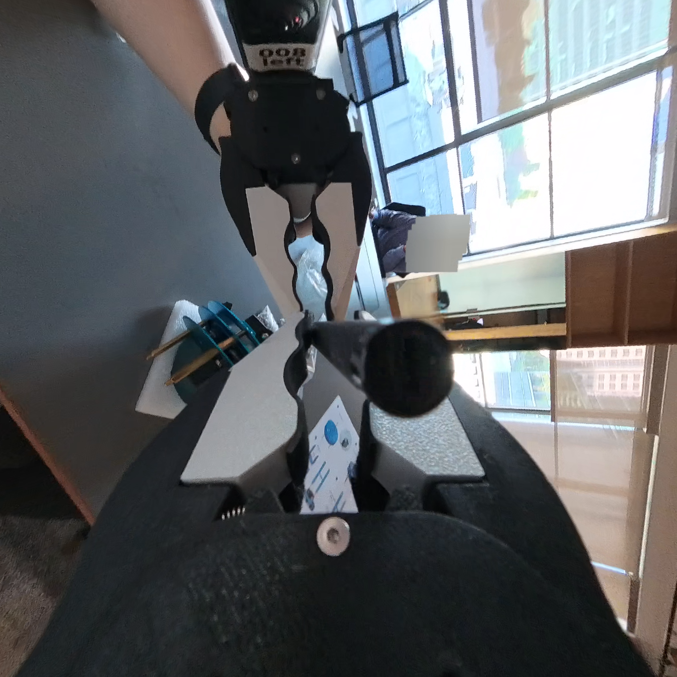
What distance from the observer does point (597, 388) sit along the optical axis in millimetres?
3203

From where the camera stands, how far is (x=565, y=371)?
327.8 cm

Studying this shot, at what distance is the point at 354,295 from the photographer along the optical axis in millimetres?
669

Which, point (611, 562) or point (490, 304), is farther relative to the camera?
point (611, 562)

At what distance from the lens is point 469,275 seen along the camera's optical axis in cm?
343.7

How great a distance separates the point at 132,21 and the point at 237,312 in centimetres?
28.2

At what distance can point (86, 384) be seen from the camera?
23.4 centimetres

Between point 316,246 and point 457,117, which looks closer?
point 316,246

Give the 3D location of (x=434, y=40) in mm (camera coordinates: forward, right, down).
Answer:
(2763, 938, -2903)

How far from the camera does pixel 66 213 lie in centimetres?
23.0

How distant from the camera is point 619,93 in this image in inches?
93.59

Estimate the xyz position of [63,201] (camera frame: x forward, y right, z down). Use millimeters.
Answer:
(230, -223, -111)

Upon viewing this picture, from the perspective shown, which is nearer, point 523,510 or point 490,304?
point 523,510

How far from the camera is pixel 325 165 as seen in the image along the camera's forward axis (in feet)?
0.58

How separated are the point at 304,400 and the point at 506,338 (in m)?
3.65

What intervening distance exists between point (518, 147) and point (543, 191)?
508 mm

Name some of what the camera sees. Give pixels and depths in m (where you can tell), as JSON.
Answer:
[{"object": "teal disc assembly", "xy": [219, 340]}, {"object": "handle", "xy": [408, 366], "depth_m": 0.051}, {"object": "white printed card", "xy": [331, 465], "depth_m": 0.522}]

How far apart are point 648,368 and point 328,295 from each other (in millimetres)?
4163
